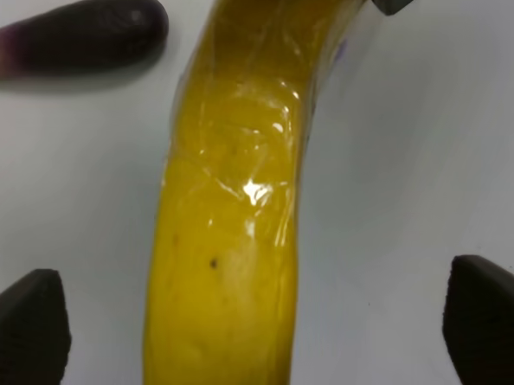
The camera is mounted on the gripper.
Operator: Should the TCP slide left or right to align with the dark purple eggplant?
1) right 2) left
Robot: 2
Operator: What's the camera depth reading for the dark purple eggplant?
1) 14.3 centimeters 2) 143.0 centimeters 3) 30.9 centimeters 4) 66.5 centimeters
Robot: 3
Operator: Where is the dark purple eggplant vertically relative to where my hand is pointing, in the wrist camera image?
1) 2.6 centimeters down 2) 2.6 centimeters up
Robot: 2
